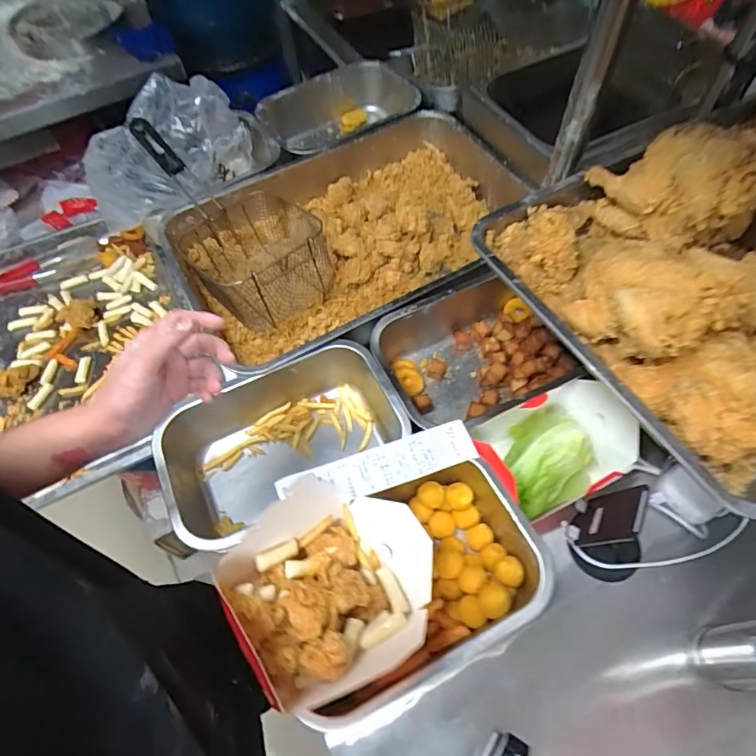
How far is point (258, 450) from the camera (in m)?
0.635
